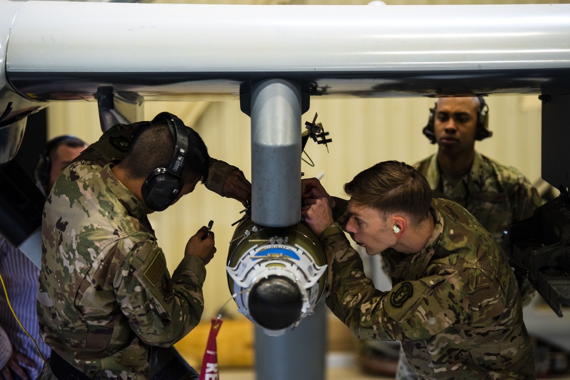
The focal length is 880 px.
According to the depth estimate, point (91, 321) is 2.30 meters from the camera.
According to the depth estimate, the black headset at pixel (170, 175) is 2.21 meters from the camera.
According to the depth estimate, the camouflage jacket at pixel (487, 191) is 3.49 meters from the camera.
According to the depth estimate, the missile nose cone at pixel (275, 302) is 2.02 meters from the camera.
